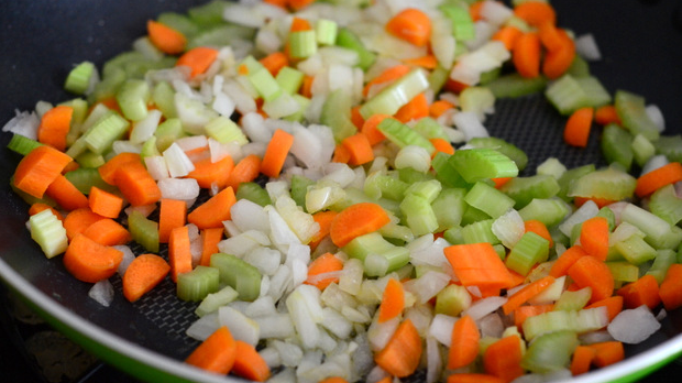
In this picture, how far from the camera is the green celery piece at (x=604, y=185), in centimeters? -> 34.3 centimeters
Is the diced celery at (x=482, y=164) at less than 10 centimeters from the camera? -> no
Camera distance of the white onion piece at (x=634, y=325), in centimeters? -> 30.3 centimeters
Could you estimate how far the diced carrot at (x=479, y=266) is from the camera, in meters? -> 0.309 meters
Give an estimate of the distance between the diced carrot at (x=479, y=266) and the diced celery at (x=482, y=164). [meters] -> 0.034 meters
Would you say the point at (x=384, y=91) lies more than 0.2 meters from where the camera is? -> yes
